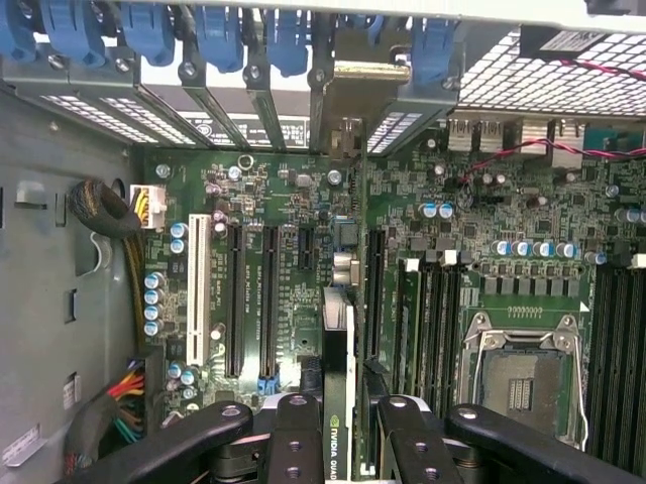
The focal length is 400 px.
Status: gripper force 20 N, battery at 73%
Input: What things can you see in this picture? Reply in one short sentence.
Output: I can see a green circuit board with slots, capacitors and a processor socket, a graphics card, bundled cables, blue clips and a black gripper.
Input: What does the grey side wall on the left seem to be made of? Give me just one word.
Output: Metal
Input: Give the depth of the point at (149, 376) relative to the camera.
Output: 21.6 cm
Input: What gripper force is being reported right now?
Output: It's 20 N.
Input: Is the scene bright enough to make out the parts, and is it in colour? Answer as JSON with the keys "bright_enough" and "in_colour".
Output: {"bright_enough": true, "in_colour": true}
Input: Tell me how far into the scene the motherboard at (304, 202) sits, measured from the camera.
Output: 23.5 cm
